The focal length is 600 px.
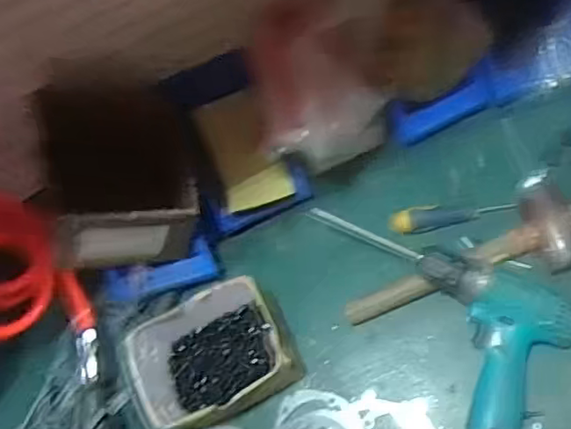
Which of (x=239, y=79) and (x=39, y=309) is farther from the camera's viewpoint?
(x=239, y=79)

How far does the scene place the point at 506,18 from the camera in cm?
67.0

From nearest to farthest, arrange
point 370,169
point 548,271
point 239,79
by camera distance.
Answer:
point 548,271 → point 370,169 → point 239,79

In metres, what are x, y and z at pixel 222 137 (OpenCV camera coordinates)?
(-0.073, -0.094, 0.802)

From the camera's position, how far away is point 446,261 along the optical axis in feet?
1.980

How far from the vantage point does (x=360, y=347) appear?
2.211 feet

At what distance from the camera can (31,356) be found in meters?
0.721

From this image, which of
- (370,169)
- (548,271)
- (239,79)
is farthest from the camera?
(239,79)

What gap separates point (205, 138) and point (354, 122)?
0.234m

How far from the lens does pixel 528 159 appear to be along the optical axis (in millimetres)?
701

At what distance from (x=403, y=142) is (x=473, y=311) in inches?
8.52

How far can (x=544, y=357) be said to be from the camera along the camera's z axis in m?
0.611

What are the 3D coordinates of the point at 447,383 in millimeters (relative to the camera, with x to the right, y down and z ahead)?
(180, 189, 635)

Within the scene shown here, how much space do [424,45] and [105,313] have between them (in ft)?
1.554

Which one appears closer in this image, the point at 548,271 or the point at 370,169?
the point at 548,271

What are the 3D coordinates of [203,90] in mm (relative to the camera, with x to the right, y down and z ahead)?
(-93, -146, 782)

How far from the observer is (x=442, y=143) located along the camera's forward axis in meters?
0.706

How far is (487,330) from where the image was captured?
0.609 meters

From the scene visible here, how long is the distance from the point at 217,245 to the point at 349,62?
272 millimetres

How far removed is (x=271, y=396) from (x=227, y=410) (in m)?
0.069

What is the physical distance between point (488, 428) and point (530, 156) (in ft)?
1.088

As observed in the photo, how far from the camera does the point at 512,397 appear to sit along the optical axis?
0.574 metres
